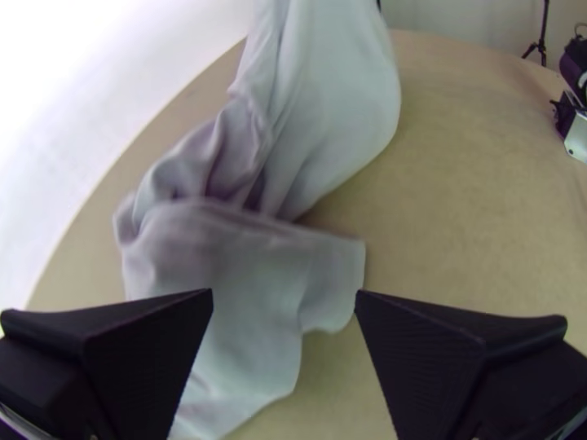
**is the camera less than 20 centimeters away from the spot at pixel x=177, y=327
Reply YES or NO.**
YES

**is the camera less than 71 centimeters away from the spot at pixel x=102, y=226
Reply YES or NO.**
YES

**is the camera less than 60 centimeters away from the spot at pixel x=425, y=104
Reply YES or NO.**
YES

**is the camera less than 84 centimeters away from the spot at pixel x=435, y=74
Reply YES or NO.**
YES

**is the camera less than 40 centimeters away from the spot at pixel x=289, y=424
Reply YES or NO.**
YES

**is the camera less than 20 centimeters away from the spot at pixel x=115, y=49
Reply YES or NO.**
NO

